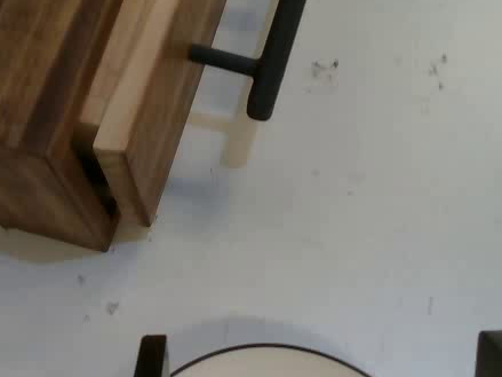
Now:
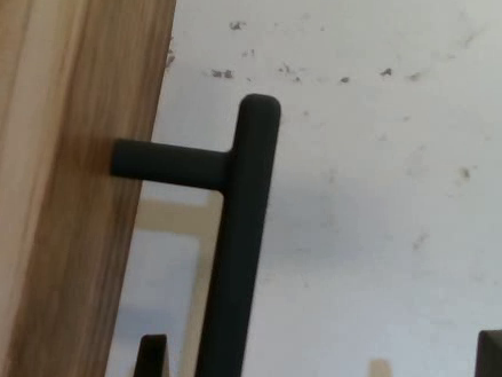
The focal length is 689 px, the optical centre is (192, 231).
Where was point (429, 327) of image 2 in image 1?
[411, 30]
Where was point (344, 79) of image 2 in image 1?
out of view
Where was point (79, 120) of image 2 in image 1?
out of view
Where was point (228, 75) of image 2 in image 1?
out of view
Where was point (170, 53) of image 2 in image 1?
out of view
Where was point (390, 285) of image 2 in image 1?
[391, 7]
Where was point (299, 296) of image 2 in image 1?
[335, 9]
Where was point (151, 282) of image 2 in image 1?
out of view
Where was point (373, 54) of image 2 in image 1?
out of view
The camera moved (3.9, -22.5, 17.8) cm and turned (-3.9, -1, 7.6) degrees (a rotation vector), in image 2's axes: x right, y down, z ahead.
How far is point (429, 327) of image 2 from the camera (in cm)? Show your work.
Match in image 1: (411, 30)
Lens distortion: small
Without the rotation = (411, 30) rotated by (3.9, 1, -7.6) degrees = (397, -52)
Parallax in y = -52 - 327 = -379 px
Pixels from centre = -52 - 231 = -283 px
Depth = (focal length * move down - pixels from centre * move ahead) / parallax = (689 * (-22.5) - (-283) * 17.8) / (-379) = (-15502.5 - (-5037.4)) / (-379) = -10465.1 / (-379) = 27.6 cm
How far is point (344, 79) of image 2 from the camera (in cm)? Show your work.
Match in image 1: out of view, so can't triangulate
Depth by eye ~ 31.3 cm
